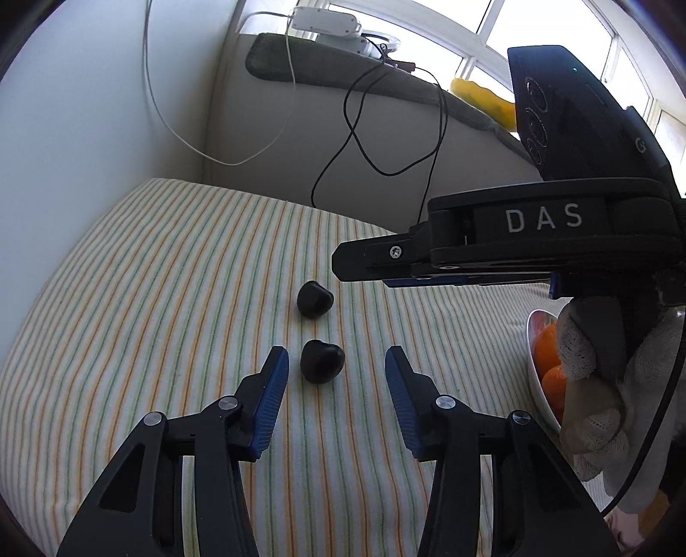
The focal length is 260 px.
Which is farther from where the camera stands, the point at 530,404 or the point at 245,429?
the point at 530,404

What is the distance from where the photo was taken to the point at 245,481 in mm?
92

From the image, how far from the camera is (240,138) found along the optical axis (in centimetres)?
36.4

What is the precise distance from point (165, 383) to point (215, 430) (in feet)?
0.24

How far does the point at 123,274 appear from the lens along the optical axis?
0.14 m

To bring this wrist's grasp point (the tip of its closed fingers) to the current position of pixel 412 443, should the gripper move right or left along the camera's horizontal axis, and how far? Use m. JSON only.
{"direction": "right", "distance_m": 0.024}

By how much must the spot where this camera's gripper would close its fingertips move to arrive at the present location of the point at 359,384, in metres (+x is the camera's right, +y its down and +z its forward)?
(0.014, 0.025, 0.021)

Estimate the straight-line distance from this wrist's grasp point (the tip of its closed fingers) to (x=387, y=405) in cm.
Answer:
5.1

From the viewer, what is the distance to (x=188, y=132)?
0.961 feet

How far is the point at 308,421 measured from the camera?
12.6cm

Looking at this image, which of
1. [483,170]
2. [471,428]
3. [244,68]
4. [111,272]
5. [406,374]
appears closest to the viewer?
[471,428]

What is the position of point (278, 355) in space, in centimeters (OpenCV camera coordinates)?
(-2.6, 3.1, 11.0)

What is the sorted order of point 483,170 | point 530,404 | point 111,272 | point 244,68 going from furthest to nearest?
point 483,170
point 244,68
point 530,404
point 111,272

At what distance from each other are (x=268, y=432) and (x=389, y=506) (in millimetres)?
85

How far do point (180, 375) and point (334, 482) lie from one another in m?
0.10

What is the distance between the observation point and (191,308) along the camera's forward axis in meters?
0.15

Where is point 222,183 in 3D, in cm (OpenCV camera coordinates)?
(-20.6, -18.2, 41.5)

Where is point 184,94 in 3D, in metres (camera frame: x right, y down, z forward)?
(-0.199, -0.248, 0.230)

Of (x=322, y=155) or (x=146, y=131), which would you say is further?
(x=322, y=155)

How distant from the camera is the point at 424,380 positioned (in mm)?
91

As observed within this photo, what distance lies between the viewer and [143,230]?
173mm

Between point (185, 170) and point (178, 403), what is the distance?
362mm

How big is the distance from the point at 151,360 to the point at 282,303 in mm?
93

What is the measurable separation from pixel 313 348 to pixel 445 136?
41.8 centimetres

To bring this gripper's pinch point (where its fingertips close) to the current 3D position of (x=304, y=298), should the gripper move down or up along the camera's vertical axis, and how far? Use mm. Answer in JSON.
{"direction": "up", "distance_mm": 26}

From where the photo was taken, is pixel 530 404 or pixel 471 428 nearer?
pixel 471 428

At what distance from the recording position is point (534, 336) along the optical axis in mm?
213
